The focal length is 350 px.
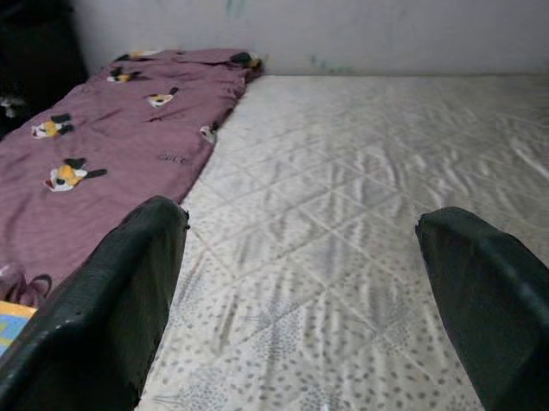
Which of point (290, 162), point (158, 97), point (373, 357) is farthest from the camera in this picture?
point (158, 97)

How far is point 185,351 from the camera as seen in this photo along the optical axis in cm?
47.8

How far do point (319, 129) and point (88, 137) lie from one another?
25.76 inches

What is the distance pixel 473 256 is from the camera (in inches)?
3.00

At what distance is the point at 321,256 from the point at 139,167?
1.628ft

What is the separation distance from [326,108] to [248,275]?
0.730m

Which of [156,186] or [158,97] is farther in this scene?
[158,97]

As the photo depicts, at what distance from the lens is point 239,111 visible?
113.7 centimetres

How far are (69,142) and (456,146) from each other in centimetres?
103.9

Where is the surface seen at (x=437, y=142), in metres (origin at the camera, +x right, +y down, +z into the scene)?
(0.426, -0.167, 0.922)

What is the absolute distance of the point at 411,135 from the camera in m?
0.959

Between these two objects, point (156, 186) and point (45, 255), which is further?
point (156, 186)

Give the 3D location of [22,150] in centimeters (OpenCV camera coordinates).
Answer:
(-67.9, -14.8, 94.4)

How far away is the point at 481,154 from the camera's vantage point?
2.844 ft

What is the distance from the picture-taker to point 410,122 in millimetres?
1024

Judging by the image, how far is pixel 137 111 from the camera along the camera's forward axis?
110.4 centimetres

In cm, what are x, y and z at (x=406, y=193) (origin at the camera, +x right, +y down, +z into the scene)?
(27.9, -2.5, 74.4)

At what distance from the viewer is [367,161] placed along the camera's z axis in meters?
0.858

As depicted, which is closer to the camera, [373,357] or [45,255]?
[373,357]

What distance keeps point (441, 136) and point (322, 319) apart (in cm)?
67.6

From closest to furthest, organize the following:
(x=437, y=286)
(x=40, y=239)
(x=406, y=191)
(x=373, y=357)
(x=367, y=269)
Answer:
(x=437, y=286) < (x=373, y=357) < (x=367, y=269) < (x=40, y=239) < (x=406, y=191)

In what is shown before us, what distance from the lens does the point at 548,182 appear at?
30.01 inches

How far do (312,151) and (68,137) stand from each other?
689 millimetres
